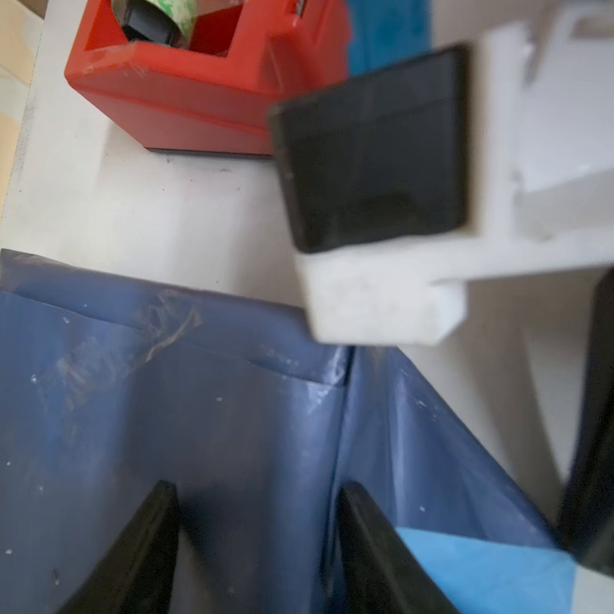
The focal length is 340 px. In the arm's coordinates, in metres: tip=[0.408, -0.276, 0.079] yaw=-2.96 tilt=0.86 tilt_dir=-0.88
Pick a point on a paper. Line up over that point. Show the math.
Paper: at (141, 425)
Spot straight below the gripper: (259, 499)
Error right in the picture: about -0.032 m
Error up in the picture: about 0.018 m
Picture right, in the arm's axes = (cos(yaw), sin(yaw)) = (cos(-2.96), sin(-2.96)) = (-0.984, -0.181)
Picture up, in the arm's axes = (-sin(yaw), cos(yaw)) = (0.181, -0.984)
Move = error right * picture right + error up * picture up = -0.032 * (-0.984, -0.181) + 0.018 * (0.181, -0.984) = (0.035, -0.012) m
New position = tip + move = (0.408, -0.276) + (0.035, -0.012) = (0.443, -0.288) m
Distance to move = sqrt(0.035^2 + (-0.012)^2) = 0.037 m
Already lined up (within 0.02 m)? 0.037 >= 0.02, so no
